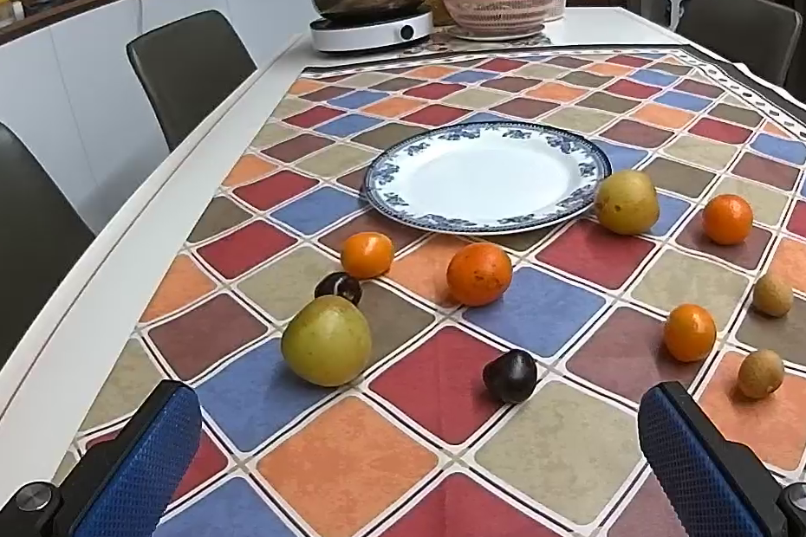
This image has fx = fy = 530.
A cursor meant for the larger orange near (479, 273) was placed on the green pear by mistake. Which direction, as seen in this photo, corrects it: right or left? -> right
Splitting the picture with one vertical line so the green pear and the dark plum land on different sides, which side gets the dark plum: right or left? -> right
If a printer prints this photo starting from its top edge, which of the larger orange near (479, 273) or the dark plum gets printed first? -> the larger orange
